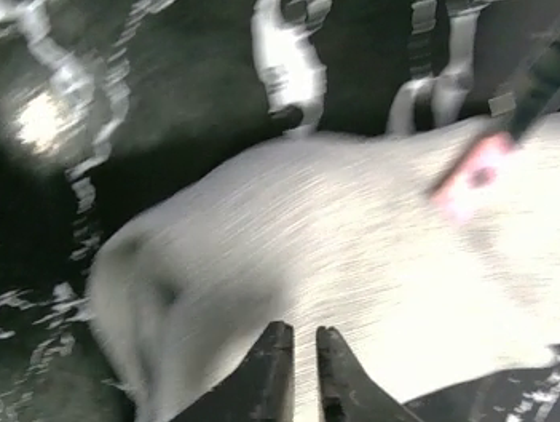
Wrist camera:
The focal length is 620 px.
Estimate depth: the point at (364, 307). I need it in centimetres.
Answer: About 17.0 centimetres.
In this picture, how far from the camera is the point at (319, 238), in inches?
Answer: About 6.3 inches.
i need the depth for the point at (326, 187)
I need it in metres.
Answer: About 0.161 metres.
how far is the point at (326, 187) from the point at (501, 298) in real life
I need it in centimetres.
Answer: About 8.1 centimetres.
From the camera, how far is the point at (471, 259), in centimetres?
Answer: About 18.9 centimetres.
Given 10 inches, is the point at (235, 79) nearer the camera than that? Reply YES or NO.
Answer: YES.
